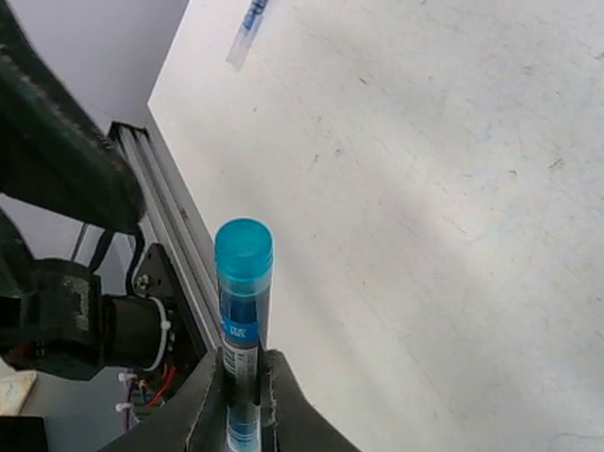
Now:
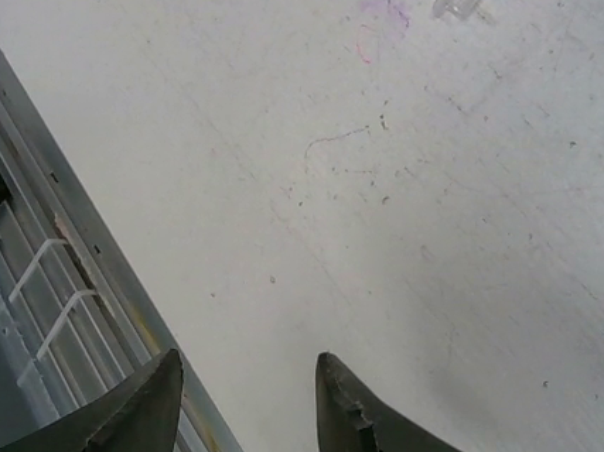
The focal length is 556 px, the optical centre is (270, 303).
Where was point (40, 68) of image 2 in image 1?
hidden
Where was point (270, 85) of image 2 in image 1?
[502, 357]
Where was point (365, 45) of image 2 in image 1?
out of view
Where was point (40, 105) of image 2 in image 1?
hidden
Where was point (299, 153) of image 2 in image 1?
[540, 442]
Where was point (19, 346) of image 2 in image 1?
out of view
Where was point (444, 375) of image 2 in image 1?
out of view
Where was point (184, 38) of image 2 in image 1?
[402, 288]
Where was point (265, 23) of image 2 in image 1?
[493, 287]
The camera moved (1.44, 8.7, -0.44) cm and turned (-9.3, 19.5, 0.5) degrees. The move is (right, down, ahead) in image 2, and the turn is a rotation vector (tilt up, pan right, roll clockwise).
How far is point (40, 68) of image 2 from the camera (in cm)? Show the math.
Same point in image 1: hidden, so can't triangulate
Estimated depth ~ 37.3 cm
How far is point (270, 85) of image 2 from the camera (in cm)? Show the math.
Same point in image 1: (502, 357)
Lens distortion: small
Without the rotation = (502, 357) rotated by (9.3, -19.5, -0.5) degrees = (300, 264)
Disparity in y = 264 - 85 = 179 px
Pixels from centre = 264 - 303 = -39 px
Depth = (focal length * move down - pixels from centre * move ahead) / disparity = (556 * 8.7 - (-39) * (-0.44)) / 179 = (4837.2 - 17.16) / 179 = 4820.04 / 179 = 26.9 cm
